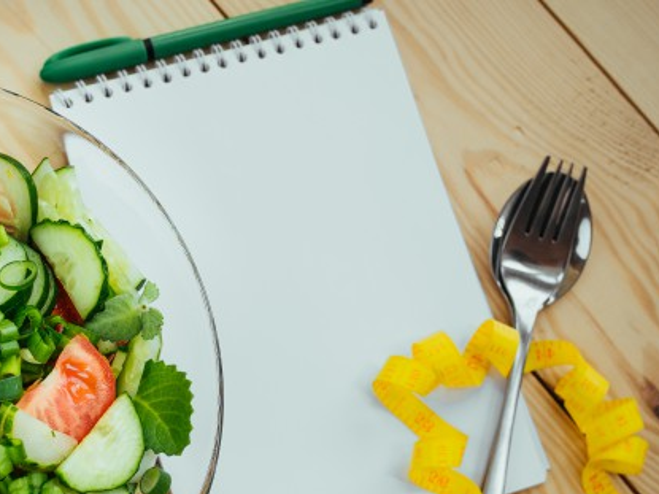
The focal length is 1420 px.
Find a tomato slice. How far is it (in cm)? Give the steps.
Location: (73, 389)
Edges: (48, 424), (99, 353)
Apparent span = √((99 − 48)² + (424 − 353)²) = 87 px
True span ≈ 2.9 cm
Depth = focal length × true span ÷ apparent span = 1420 × 2.9 ÷ 87 = 47.3 cm
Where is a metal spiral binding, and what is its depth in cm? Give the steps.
Location: (218, 56)
Edges: (56, 100), (377, 18)
Apparent span = √((377 − 56)² + (100 − 18)²) = 331 px
True span ≈ 14.2 cm
Depth = focal length × true span ÷ apparent span = 1420 × 14.2 ÷ 331 = 60.9 cm
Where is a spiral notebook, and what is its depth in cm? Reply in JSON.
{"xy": [308, 272], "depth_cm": 59.9}
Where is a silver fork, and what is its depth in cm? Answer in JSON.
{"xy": [524, 294], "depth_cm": 60.5}
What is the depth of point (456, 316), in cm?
60.8
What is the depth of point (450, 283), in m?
0.609
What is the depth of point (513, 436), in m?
0.601
